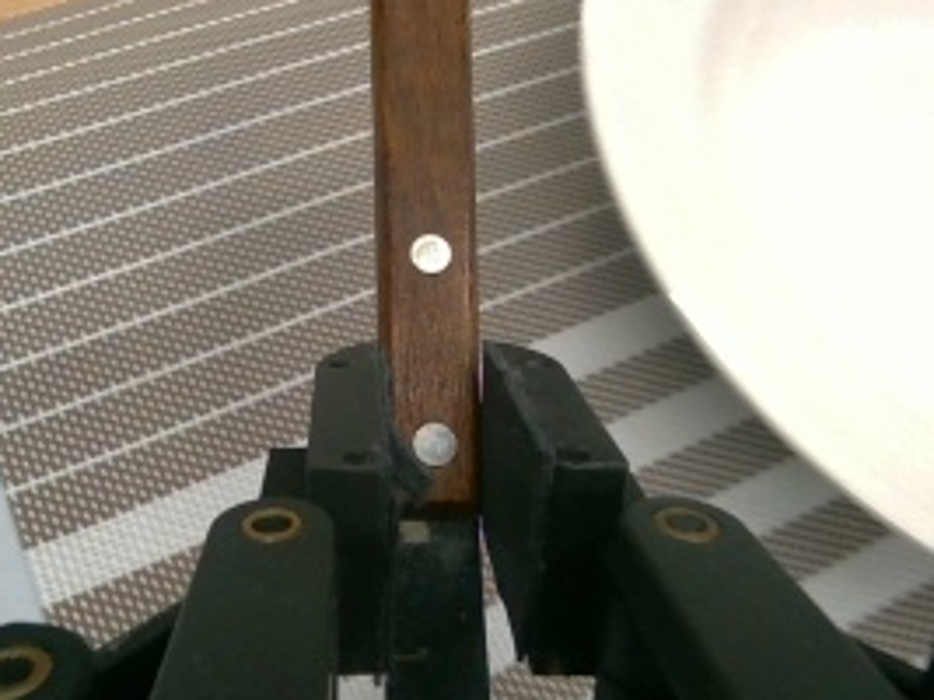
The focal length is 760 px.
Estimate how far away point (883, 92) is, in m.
0.194
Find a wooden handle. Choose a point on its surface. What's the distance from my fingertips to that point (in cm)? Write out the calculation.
Where the fingertips would meet: pixel (424, 413), depth ≈ 11.2 cm
Wooden handle: pixel (432, 145), depth ≈ 10.3 cm
Ahead = object depth - fingertip depth = 10.3 - 11.2 = -0.9 cm
Right of the fingertips ≈ 0.0 cm
Down from the fingertips ≈ -3.6 cm
Straight-line distance = √(ahead² + right² + down²) = √((-0.9)² + 0.0² + (-3.6)²) = 3.7 cm
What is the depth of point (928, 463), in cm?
13.4
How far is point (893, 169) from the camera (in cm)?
18.8
